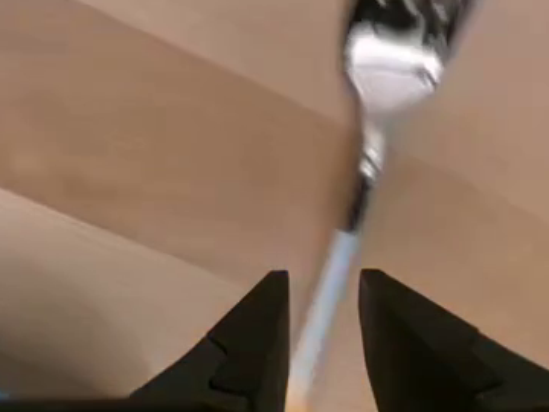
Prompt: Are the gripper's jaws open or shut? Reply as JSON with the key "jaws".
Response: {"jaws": "open"}

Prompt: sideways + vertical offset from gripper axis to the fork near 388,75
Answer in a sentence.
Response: Move 12 mm right and 46 mm up.

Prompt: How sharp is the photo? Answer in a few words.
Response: Blurry and soft

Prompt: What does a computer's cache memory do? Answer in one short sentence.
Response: It keeps frequently used data close at hand so the processor can get to it faster.

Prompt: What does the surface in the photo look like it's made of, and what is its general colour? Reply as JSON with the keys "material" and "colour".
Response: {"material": "wood", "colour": "light brown"}

